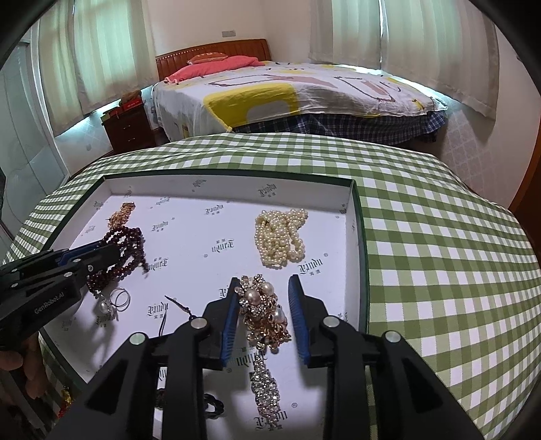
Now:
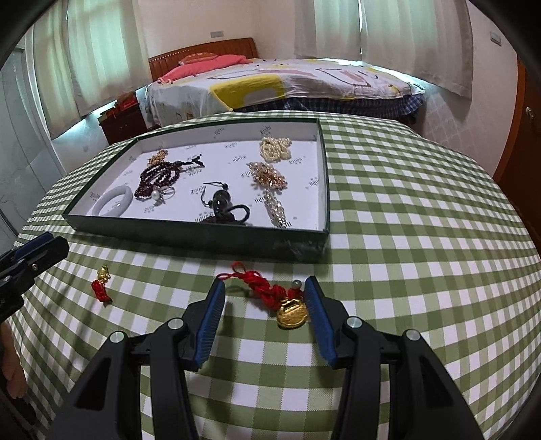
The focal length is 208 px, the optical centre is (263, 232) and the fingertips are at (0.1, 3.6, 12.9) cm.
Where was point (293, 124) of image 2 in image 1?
[312, 185]
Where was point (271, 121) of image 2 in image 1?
[276, 177]
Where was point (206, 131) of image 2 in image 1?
[181, 181]
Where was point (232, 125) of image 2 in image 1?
[217, 177]
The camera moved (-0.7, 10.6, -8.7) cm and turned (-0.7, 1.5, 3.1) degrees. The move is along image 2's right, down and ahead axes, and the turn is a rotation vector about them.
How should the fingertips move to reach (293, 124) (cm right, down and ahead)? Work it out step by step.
In image 1: (312, 185)
Lens distortion: too large to triangulate
Depth ~ 26.2 cm
Right of the camera ~ 4.2 cm
Down from the camera ~ -15.2 cm
Offset = (right, down, depth) - fingertips = (4.2, -15.2, 26.2) - (0.1, 3.6, 12.9) = (4.1, -18.8, 13.3) cm
Would closing now pinch that exact spot? no
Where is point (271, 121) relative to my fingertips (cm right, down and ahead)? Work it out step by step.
In image 1: (276, 177)
Lens distortion: too large to triangulate
Depth ~ 26.5 cm
Right of the camera ~ 1.1 cm
Down from the camera ~ -15.8 cm
Offset = (right, down, depth) - fingertips = (1.1, -15.8, 26.5) - (0.1, 3.6, 12.9) = (1.0, -19.4, 13.6) cm
Would closing now pinch that exact spot? no
